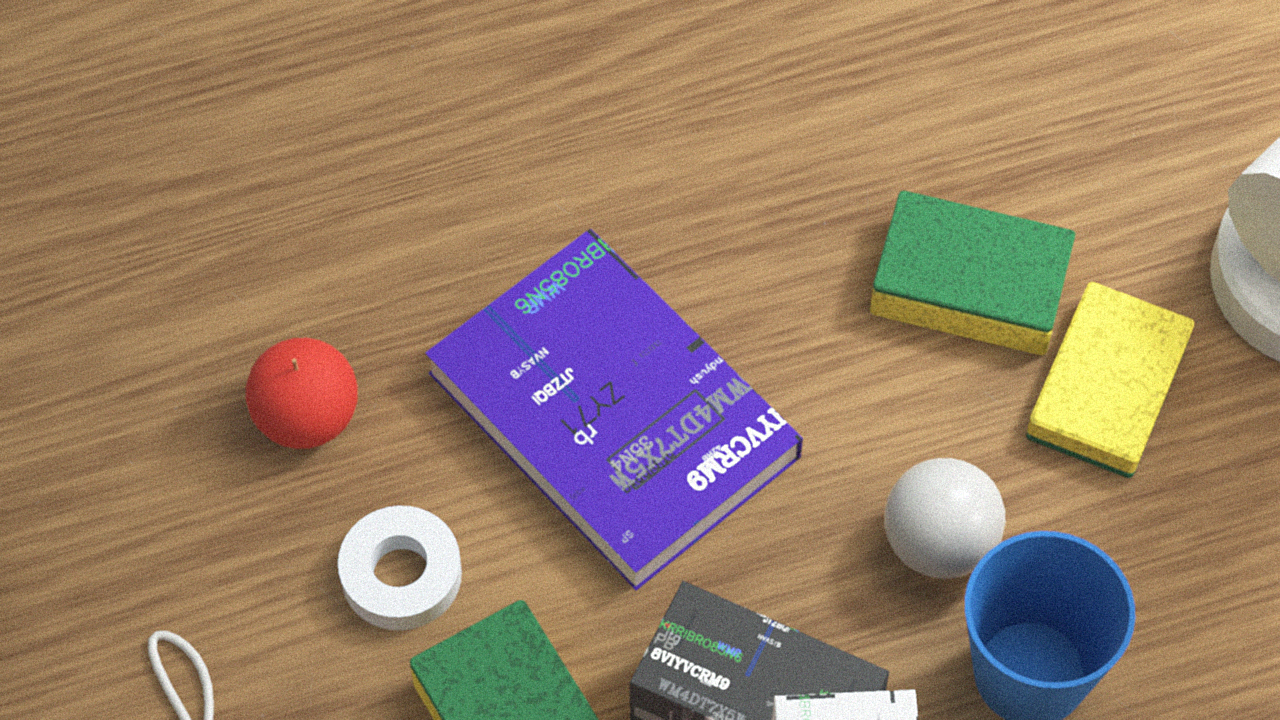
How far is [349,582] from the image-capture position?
1649mm

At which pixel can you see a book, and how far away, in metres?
(614, 407), 1.692 metres

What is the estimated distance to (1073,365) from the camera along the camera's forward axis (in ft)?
5.590

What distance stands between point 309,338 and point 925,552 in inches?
14.54

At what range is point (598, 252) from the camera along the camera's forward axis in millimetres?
1739

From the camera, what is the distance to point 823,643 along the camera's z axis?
1.574m

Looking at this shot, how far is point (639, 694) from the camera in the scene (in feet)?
5.158

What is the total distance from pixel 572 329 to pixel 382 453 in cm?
13.0

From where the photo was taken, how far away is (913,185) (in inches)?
70.46

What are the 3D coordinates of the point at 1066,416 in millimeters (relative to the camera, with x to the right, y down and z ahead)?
(242, 32, 1688)

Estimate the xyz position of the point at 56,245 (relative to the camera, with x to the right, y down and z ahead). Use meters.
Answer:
(-0.348, -0.068, 1.773)

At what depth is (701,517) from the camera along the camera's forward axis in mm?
1659

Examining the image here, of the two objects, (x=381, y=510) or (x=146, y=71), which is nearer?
(x=381, y=510)

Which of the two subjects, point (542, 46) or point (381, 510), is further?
point (542, 46)

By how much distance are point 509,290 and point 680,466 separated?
0.494 ft

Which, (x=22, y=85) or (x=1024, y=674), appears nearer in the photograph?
(x=1024, y=674)

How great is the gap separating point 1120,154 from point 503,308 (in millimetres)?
389

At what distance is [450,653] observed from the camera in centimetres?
161.2
